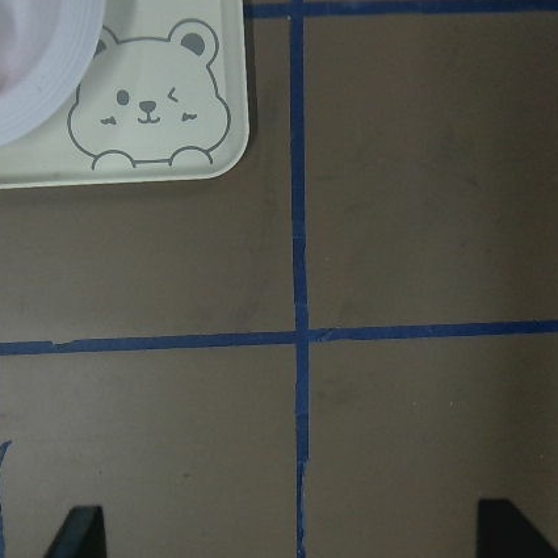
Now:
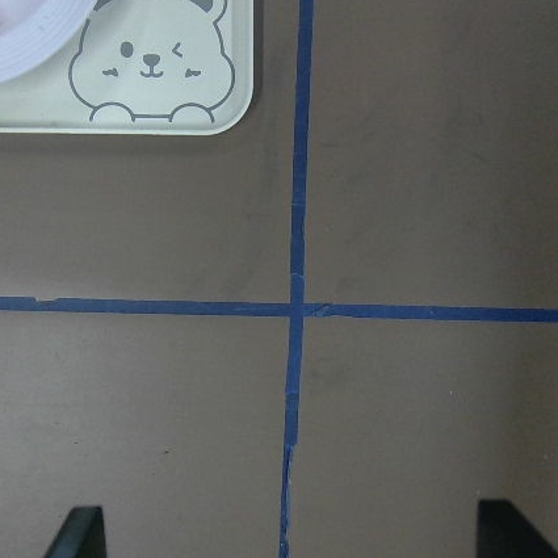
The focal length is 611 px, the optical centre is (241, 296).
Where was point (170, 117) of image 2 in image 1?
[169, 161]
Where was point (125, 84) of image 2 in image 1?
[123, 132]
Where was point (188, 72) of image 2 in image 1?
[184, 116]
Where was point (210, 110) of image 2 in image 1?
[208, 152]
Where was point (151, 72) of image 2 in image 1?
[148, 119]
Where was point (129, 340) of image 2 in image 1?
[144, 375]
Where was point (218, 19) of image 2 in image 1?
[210, 61]
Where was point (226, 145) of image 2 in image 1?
[226, 184]
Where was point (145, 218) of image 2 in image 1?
[151, 259]
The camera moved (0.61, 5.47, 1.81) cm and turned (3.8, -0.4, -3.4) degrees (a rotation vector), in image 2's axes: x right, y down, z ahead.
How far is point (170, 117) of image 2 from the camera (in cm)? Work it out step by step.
Same point in image 1: (169, 161)
Lens distortion: small
With the camera's turn undone = (169, 161) rotated by (-3.8, 0.4, 3.4) degrees = (181, 199)
Parallax in y = 199 - 117 = 82 px
Pixels from centre = 199 - 296 = -97 px
Depth = (focal length * move down - pixels from centre * move ahead) / parallax = (611 * 5.47 - (-97) * 1.81) / 82 = (3342.17 - (-175.57)) / 82 = 3517.74 / 82 = 42.9 cm
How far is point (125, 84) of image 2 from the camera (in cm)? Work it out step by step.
Same point in image 1: (123, 132)
Lens distortion: small
With the camera's turn undone = (123, 132) rotated by (-3.8, 0.4, 3.4) degrees = (138, 168)
Parallax in y = 168 - 84 = 84 px
Pixels from centre = 168 - 296 = -128 px
Depth = (focal length * move down - pixels from centre * move ahead) / parallax = (611 * 5.47 - (-128) * 1.81) / 84 = (3342.17 - (-231.68)) / 84 = 3573.85 / 84 = 42.5 cm
